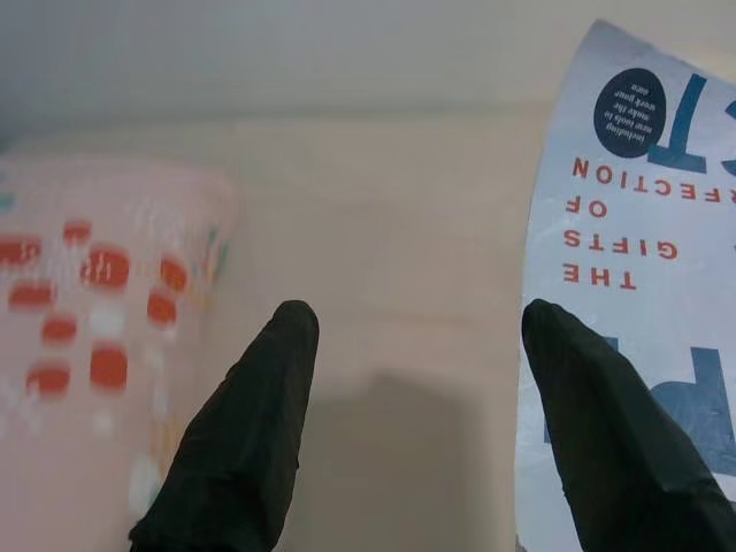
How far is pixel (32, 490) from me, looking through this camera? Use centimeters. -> roughly 23 centimeters
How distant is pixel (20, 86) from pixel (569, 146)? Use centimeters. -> roughly 96 centimeters
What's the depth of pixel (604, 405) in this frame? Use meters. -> roughly 0.07 meters
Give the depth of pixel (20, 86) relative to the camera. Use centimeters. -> roughly 79 centimeters
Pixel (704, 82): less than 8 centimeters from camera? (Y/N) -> N
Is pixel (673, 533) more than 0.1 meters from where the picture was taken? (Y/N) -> N
